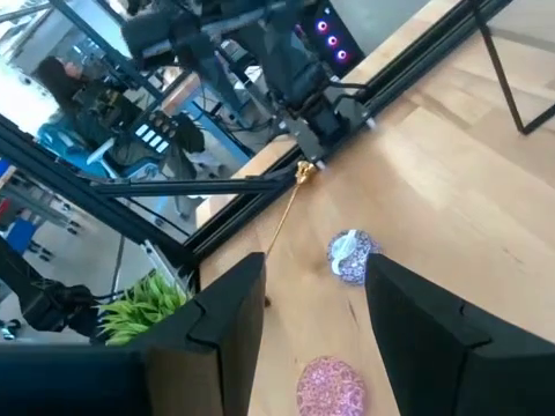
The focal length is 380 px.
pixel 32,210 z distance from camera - 170.0 in
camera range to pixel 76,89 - 75.4 in
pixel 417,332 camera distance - 2.9 in
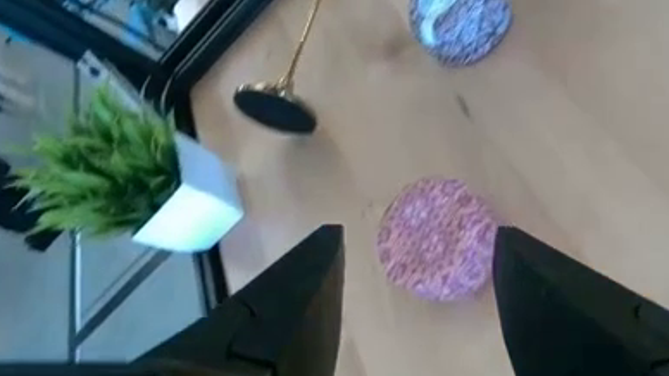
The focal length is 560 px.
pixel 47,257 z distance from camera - 114.0 in
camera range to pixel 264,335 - 2.6 in
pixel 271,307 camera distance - 2.9 in
